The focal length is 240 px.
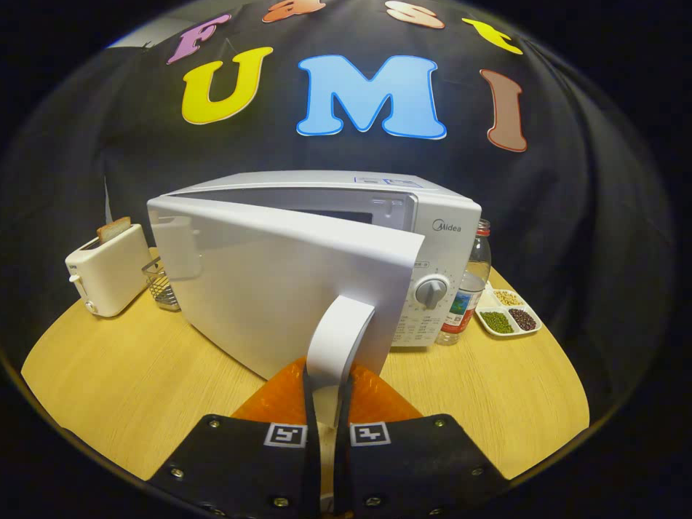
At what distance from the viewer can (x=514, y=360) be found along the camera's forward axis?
270mm

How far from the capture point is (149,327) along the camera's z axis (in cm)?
30.5

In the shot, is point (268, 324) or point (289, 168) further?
point (289, 168)

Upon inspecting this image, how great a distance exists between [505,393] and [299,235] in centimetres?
34.1

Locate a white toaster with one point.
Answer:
[107, 277]

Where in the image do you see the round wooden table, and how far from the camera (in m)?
(147, 375), 0.212 m

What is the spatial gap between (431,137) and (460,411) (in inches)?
23.28

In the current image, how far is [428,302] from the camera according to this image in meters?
0.249

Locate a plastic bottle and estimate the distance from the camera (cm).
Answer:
[471, 284], 26.9 cm

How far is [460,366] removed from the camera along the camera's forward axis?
0.900 ft

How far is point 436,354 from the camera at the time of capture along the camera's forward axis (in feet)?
0.988

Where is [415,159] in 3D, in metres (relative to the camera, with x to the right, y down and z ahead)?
(0.163, -0.265, 0.495)

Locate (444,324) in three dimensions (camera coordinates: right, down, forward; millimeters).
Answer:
(140, 101, 302)

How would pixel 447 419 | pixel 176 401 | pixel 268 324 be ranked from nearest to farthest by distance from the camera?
pixel 447 419 → pixel 268 324 → pixel 176 401

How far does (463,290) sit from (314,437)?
264 mm

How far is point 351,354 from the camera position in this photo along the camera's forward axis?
10.4 cm

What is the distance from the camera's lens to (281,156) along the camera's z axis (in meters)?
0.520

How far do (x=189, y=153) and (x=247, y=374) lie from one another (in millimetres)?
660

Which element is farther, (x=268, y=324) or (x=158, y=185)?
(x=158, y=185)

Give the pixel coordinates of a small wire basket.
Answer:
[163,287]

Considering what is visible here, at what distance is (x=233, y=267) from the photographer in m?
0.158

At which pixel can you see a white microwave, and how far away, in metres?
(439, 238), 0.217 metres
